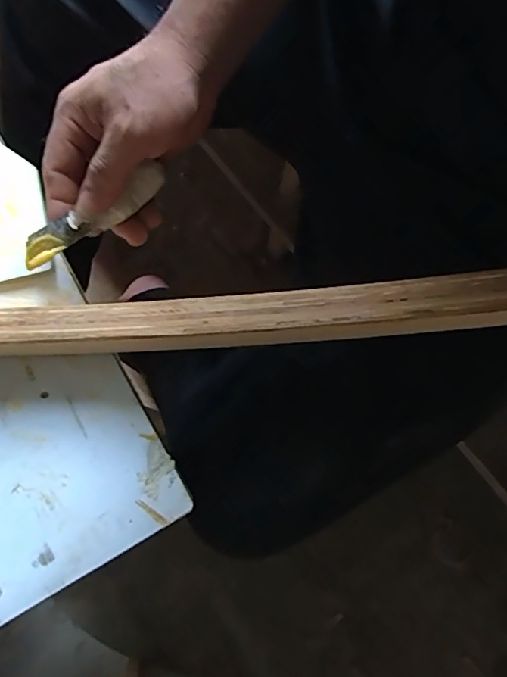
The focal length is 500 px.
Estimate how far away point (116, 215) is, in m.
0.322
